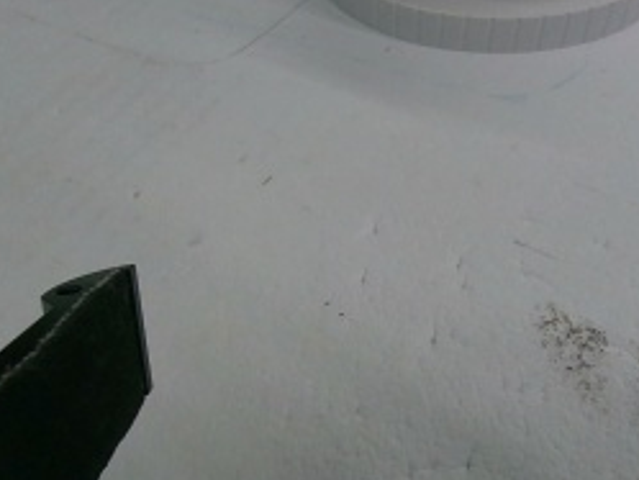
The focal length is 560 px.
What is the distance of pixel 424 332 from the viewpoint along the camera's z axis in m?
0.149

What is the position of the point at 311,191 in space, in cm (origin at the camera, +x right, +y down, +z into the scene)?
(-0.2, -1.6, 18.6)

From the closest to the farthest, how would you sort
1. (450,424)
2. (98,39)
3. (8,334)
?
(450,424)
(8,334)
(98,39)

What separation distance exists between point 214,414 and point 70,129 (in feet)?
0.438

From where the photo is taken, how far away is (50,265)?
17.4cm

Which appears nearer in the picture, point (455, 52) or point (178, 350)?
point (178, 350)

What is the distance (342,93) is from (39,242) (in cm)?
11.9

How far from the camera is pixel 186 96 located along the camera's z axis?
0.737ft

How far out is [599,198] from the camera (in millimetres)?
174

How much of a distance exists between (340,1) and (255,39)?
4.4 cm

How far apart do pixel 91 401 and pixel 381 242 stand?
0.358 feet

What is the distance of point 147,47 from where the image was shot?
0.823 ft

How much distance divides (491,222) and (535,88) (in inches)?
2.82

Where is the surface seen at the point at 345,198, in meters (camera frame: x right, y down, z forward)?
(0.009, -0.013, 0.183)

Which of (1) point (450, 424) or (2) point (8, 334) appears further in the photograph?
(2) point (8, 334)

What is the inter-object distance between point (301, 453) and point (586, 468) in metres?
0.066

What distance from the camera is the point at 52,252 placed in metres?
0.178

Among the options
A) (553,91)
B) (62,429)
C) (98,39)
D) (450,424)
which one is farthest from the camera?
(98,39)

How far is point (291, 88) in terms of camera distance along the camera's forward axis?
0.223m

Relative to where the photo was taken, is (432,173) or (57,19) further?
(57,19)

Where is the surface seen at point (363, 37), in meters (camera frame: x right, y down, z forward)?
(0.019, -0.087, 0.243)

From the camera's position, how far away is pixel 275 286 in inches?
6.42

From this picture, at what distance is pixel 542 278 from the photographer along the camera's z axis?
15.7 cm
